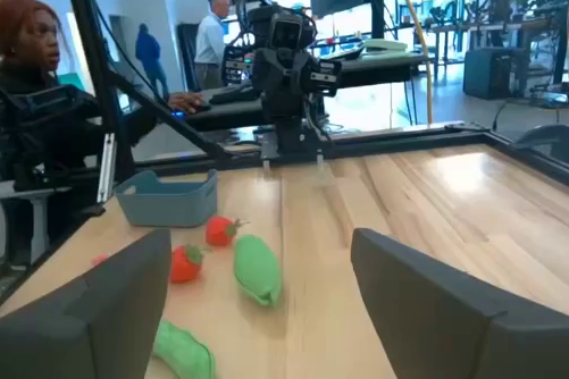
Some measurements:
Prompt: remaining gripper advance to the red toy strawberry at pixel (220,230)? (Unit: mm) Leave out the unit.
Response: 337

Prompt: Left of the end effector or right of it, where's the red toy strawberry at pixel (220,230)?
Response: left

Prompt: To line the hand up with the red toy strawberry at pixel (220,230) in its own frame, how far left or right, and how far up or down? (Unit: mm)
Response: 24 left; 183 down

